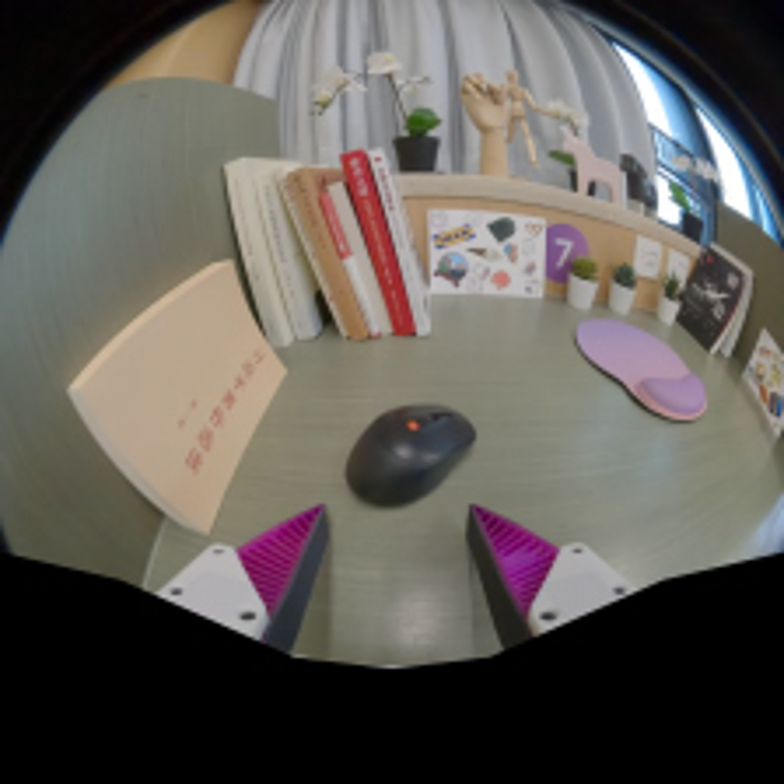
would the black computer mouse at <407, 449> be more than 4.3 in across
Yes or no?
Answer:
No.
